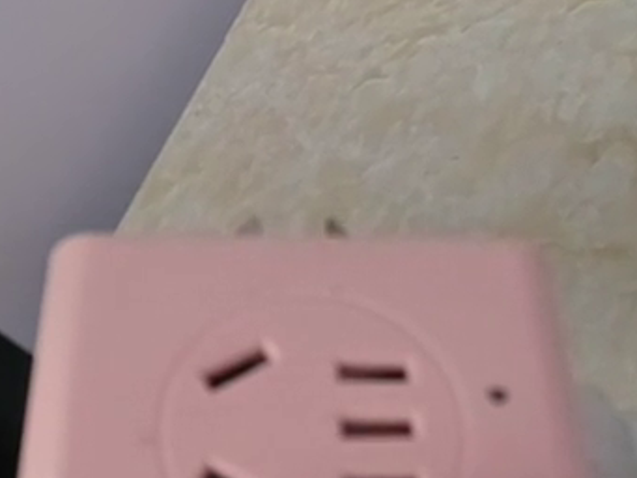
Is it the spot at pixel (374, 325) or the spot at pixel (538, 126) that's farther from the camera?

spot at pixel (538, 126)

For this image, determine the depth of the spot at pixel (566, 58). Use mm. A rough figure will do. Just the number.

480

Looking at this photo, is the spot at pixel (458, 234) farther from the camera than the spot at pixel (241, 99)? Answer yes or no.

no

Could you figure out which of the spot at pixel (367, 124) and the spot at pixel (372, 428) is farther away?

spot at pixel (367, 124)

